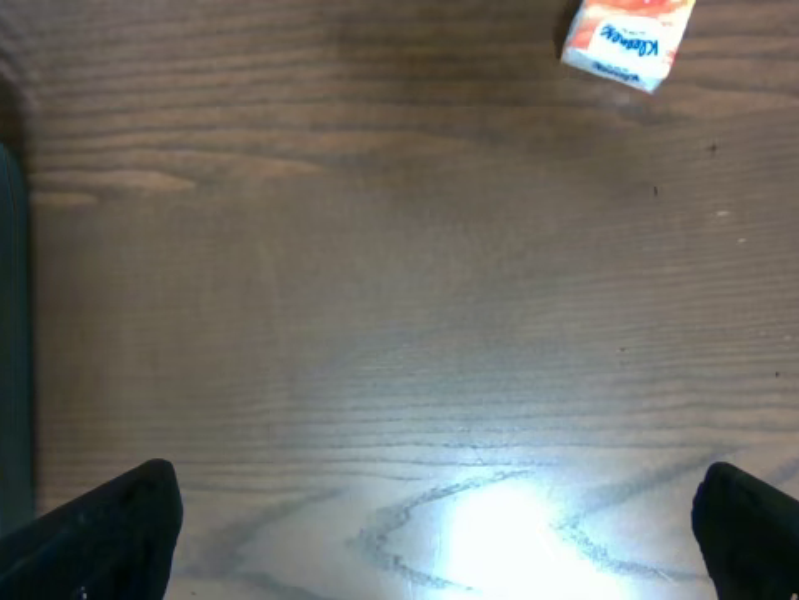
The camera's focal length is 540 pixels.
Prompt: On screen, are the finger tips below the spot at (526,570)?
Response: No

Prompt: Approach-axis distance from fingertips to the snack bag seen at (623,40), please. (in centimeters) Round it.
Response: Around 23 cm

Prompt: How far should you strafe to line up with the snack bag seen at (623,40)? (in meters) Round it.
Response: Right: 0.09 m

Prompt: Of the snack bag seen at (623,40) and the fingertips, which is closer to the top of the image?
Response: The snack bag seen at (623,40)

